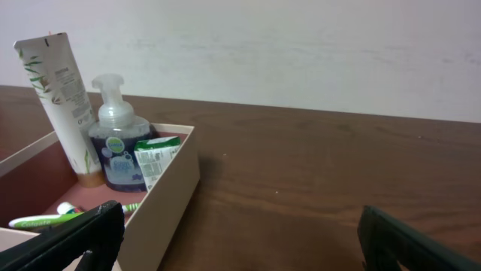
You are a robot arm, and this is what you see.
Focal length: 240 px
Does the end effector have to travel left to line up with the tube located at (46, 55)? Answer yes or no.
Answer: yes
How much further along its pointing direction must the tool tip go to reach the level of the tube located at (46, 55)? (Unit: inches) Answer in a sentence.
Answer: Along the tool axis, the tube located at (46, 55) sits beyond the tool tip by 8.5 in.
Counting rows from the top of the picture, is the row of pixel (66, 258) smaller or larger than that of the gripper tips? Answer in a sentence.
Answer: The row number is larger for pixel (66, 258).
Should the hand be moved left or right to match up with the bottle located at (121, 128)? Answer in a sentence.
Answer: With the gripper as reference, the bottle located at (121, 128) sits to the left.
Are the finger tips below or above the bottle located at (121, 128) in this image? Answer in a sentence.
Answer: The finger tips appear below the bottle located at (121, 128) in the image.
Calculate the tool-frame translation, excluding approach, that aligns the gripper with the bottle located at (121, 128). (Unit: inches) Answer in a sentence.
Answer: In the gripper frame, pointing the fingers straight at the bottle located at (121, 128) calls for a shift of 5.8 in to the left and 1.9 in down.
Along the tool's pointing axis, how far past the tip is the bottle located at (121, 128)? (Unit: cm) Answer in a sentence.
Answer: In the gripper's forward direction, the gap from the tips to the bottle located at (121, 128) measures 20.6 cm.
